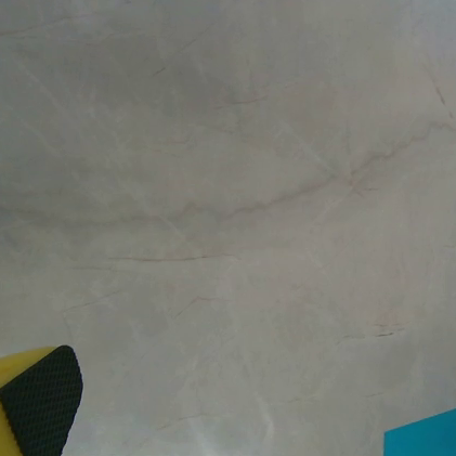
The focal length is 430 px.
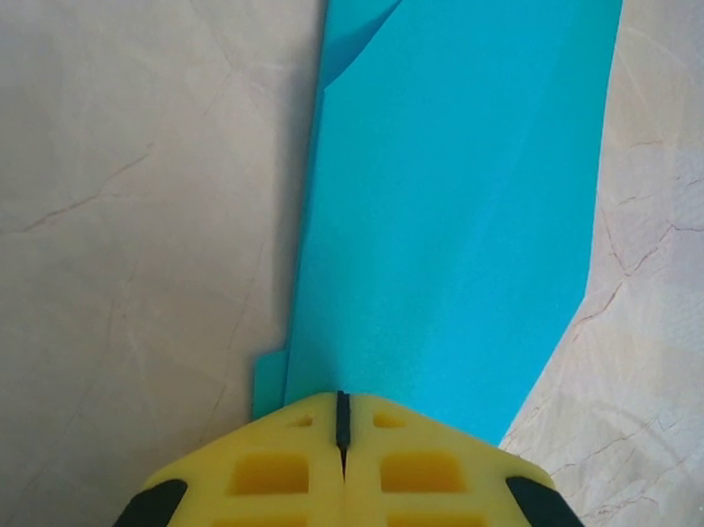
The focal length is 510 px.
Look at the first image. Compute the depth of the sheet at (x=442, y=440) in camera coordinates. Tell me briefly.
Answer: 8.5 inches, roughly.
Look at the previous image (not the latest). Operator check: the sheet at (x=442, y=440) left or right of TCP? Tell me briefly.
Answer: Right, as far as I can tell.
